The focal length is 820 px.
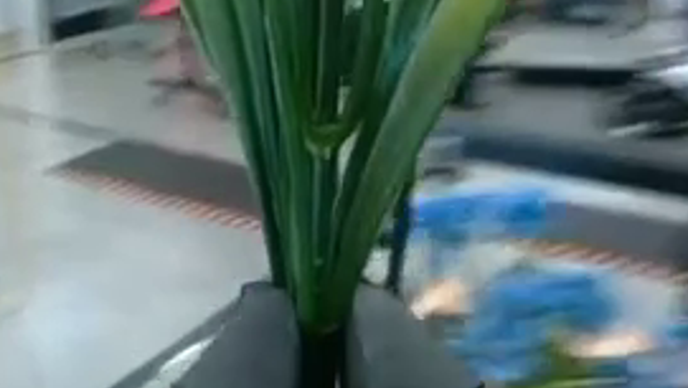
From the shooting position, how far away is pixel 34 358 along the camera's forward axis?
2303mm

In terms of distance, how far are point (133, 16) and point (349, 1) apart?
589.1 cm

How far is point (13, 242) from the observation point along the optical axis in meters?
2.993

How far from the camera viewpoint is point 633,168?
98.5 cm

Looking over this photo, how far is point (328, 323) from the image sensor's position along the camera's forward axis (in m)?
0.094

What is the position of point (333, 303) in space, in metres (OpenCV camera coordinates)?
(-0.002, 0.013, 0.100)

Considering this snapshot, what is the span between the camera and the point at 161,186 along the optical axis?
11.544 feet

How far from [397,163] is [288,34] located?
0.065ft

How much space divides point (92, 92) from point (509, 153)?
13.665ft

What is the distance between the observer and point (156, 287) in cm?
270.0

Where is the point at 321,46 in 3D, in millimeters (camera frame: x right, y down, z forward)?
(-3, -17, 96)

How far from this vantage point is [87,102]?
4646 mm

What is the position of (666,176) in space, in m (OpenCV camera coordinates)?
(0.352, -0.021, 0.969)

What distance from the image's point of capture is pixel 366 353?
0.276ft

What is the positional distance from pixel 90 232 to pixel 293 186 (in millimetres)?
3140

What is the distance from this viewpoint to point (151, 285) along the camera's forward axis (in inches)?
106.94

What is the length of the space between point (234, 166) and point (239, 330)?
3.672 m
